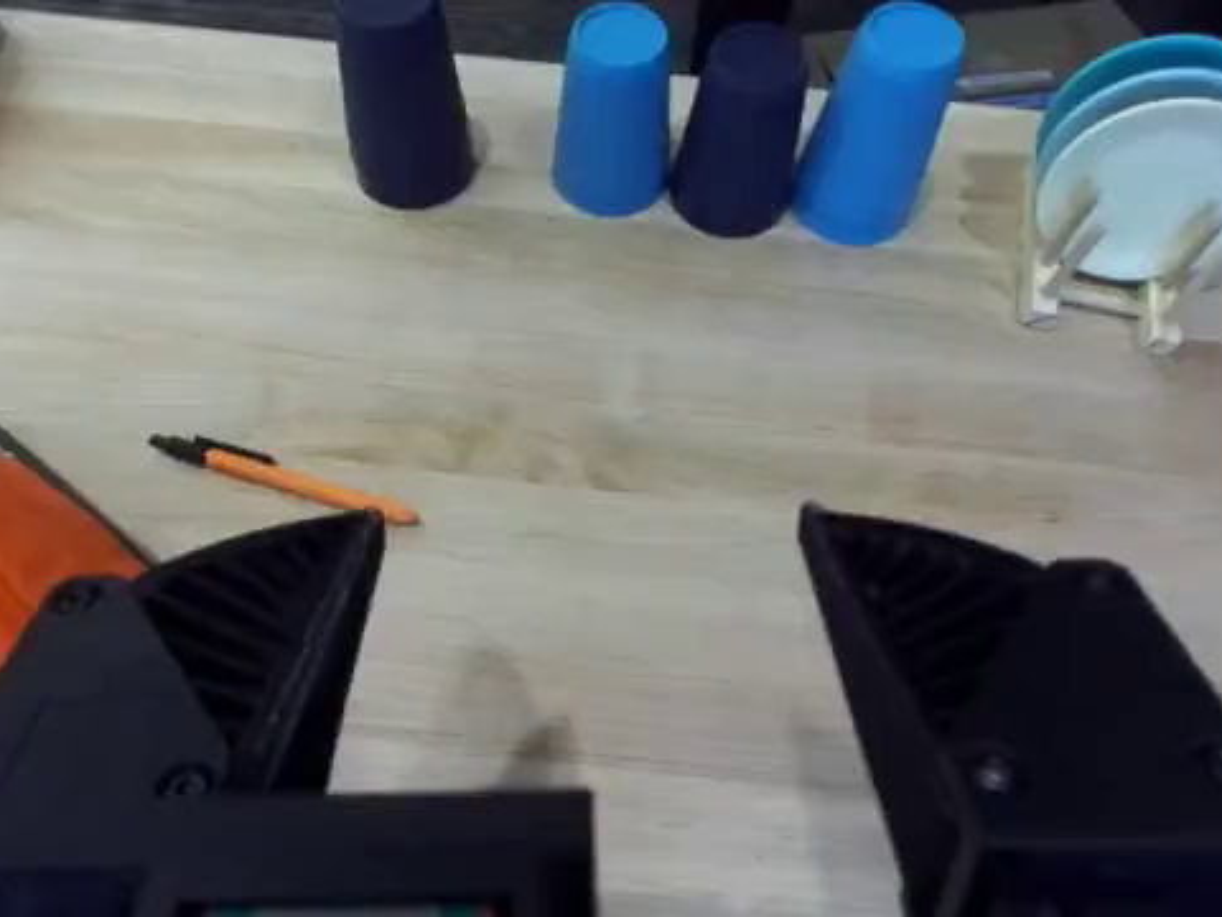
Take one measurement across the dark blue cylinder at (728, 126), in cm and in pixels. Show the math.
Physical span ≈ 5.9 cm
Opposite edges: (692, 117), (796, 143)
Span in the image = √((796 - 692)² + (143 - 117)²) = 107 px
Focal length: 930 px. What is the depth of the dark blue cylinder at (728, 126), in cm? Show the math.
Depth = focal length × physical span / span in the image = 930 × 5.9 / 107 = 51.3 cm
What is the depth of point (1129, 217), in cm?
51.5
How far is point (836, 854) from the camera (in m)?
0.40
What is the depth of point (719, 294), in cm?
54.6
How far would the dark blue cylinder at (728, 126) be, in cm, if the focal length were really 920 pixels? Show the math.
Depth = focal length × physical span / span in the image = 920 × 5.9 / 107 = 50.7 cm
